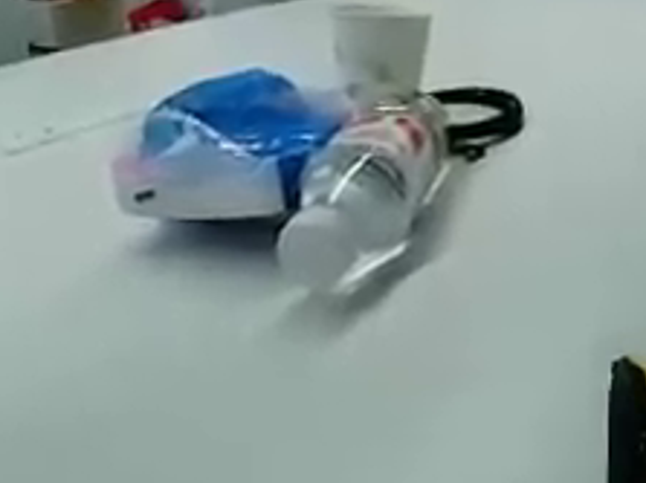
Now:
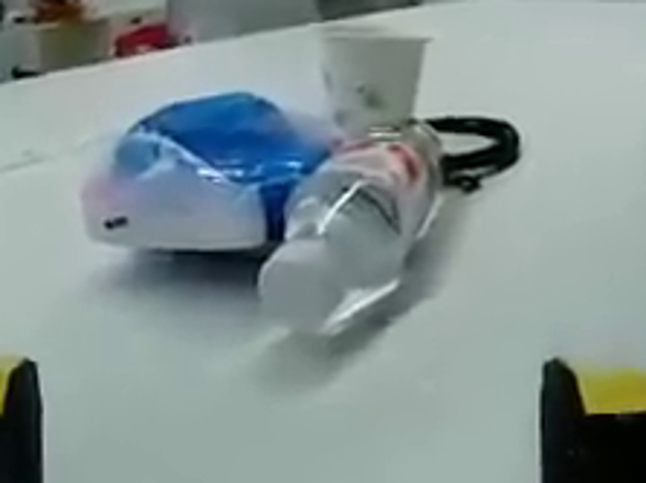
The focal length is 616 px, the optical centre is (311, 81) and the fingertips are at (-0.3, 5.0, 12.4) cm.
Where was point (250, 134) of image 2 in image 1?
[266, 109]
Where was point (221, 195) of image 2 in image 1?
[241, 167]
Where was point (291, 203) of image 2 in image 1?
[305, 174]
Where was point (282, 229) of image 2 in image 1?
[298, 198]
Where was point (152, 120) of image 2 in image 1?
[174, 99]
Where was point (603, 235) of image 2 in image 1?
[601, 198]
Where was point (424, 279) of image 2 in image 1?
[429, 242]
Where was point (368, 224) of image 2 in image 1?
[377, 192]
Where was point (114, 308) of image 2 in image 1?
[143, 275]
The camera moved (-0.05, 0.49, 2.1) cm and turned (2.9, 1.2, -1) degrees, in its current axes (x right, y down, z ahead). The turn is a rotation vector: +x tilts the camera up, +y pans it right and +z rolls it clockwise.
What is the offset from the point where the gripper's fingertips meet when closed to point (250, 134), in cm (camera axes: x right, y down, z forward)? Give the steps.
Match in image 1: (266, 109)
Lens distortion: small
Corrected for the turn = (266, 109) rotated by (-2.9, -1.2, 1) degrees = (252, 140)
Disparity in y = 140 - 134 = 6 px, too small to triangulate
Depth by eye ≈ 34.6 cm
Right of the camera = (x - centre x) * depth / focal length = (250 - 311) * 34.6 / 616 = -3.4 cm
Down from the camera = (y - centre y) * depth / focal length = (134 - 81) * 34.6 / 616 = 3.0 cm
Offset = (right, down, depth) - fingertips = (-3.4, 3.0, 34.6) - (-0.3, 5.0, 12.4) = (-3.1, -2.0, 22.2) cm
Between the fingers? no
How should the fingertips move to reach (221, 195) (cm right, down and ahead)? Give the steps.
Match in image 1: (241, 167)
Lens distortion: small
Corrected for the turn = (241, 167) rotated by (-2.9, -1.2, 1) degrees = (225, 198)
Disparity in x = 225 - 221 = 4 px, too small to triangulate
Depth by eye ≈ 26.6 cm
Right of the camera = (x - centre x) * depth / focal length = (221 - 311) * 26.6 / 616 = -3.9 cm
Down from the camera = (y - centre y) * depth / focal length = (195 - 81) * 26.6 / 616 = 4.9 cm
Offset = (right, down, depth) - fingertips = (-3.9, 4.9, 26.6) - (-0.3, 5.0, 12.4) = (-3.6, -0.1, 14.2) cm
Between the fingers? no
